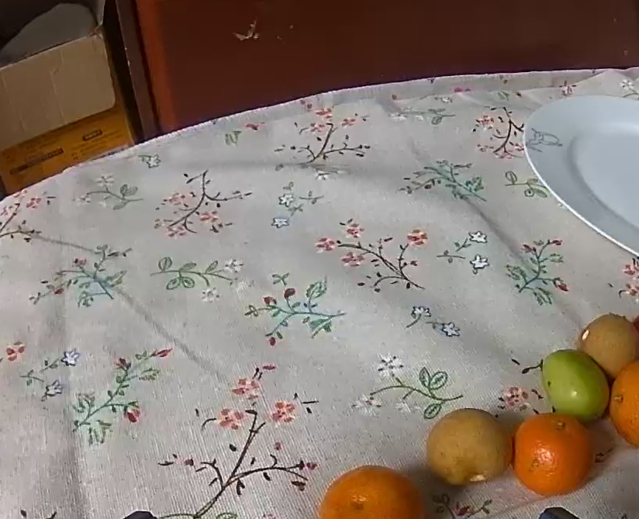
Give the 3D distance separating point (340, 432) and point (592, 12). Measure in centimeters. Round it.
39 centimeters
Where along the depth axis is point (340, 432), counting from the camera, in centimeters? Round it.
21 centimeters
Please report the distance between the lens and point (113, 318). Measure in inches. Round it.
10 inches
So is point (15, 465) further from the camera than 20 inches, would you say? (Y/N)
N
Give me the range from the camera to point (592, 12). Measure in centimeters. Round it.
40 centimeters
